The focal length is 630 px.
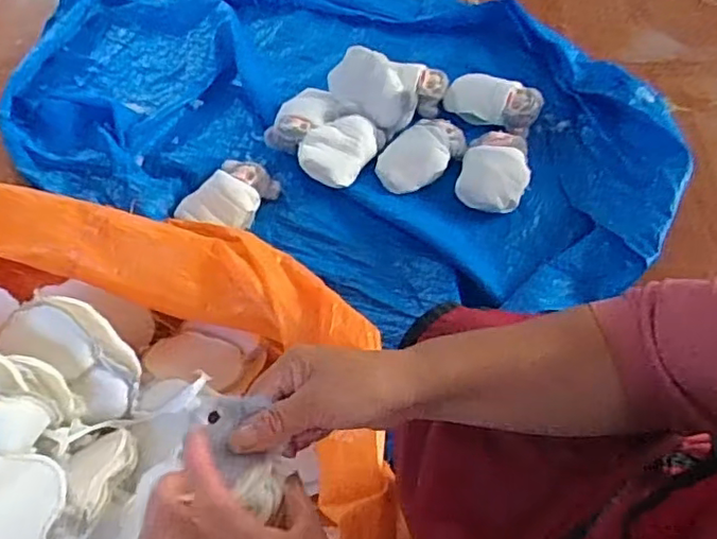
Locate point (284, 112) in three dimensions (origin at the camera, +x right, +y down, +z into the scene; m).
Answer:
(-0.139, -0.294, 1.192)

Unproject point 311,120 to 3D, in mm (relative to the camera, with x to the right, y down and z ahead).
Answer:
(-88, -278, 1182)

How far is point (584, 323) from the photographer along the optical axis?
0.46 meters

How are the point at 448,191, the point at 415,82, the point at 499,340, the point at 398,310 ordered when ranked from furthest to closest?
1. the point at 415,82
2. the point at 448,191
3. the point at 398,310
4. the point at 499,340

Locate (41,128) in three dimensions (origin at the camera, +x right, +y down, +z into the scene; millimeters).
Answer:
(-632, -281, 1264)

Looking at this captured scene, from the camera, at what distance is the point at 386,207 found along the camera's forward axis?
1115mm

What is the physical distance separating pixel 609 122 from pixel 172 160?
0.82 metres

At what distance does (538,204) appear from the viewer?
109.0 cm

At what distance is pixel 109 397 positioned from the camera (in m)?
0.77

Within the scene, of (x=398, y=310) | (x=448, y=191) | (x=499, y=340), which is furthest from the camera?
(x=448, y=191)

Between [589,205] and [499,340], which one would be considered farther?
[589,205]

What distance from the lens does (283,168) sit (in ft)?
3.89

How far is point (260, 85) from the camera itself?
4.408 feet

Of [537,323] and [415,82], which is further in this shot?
[415,82]

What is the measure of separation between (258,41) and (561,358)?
117.4 cm

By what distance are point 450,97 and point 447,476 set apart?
3.065ft

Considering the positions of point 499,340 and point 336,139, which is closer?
point 499,340

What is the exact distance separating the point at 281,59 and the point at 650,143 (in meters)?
0.78

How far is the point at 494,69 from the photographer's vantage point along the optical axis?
1.31 metres

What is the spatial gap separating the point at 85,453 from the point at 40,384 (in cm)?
10.5

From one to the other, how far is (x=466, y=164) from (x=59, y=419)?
73.4cm

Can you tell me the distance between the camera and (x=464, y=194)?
1.08 meters

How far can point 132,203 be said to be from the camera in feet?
3.70
